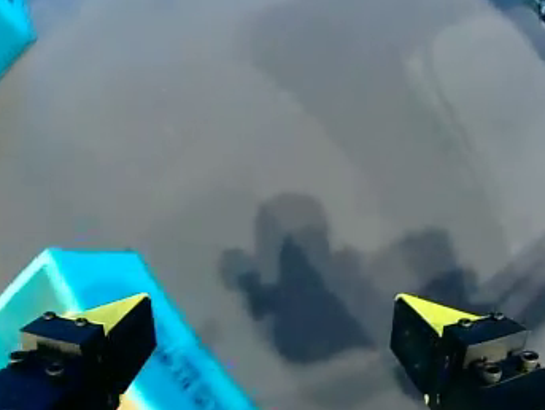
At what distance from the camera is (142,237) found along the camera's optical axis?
34.8 cm

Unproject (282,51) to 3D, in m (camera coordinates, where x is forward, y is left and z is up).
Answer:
(0.359, -0.011, 0.176)

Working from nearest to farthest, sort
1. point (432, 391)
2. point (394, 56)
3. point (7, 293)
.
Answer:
1. point (432, 391)
2. point (7, 293)
3. point (394, 56)

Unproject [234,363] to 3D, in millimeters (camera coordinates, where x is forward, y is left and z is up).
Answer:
(324, 40, -166)

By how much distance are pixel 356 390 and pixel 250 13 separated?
0.453m

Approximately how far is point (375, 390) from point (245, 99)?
1.136ft

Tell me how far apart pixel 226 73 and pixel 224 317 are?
267 mm

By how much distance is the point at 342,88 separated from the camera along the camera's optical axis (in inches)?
13.65

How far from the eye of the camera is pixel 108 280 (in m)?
0.261

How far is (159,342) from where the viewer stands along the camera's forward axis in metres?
0.263

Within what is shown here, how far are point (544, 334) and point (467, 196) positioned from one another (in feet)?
0.701

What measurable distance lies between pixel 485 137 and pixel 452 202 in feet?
0.299

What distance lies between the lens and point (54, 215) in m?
0.363

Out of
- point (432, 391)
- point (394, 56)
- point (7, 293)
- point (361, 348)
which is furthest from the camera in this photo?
point (394, 56)

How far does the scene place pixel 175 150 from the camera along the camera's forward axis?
356 mm

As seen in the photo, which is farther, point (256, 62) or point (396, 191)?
point (256, 62)

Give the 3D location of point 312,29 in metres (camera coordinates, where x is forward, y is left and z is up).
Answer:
(0.359, -0.047, 0.208)

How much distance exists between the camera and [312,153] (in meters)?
0.341

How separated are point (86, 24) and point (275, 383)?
21.30 inches

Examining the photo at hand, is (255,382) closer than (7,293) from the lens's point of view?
No

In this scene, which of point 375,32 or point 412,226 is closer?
point 412,226

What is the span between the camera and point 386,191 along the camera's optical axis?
33.0 centimetres

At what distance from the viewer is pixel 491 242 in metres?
0.312
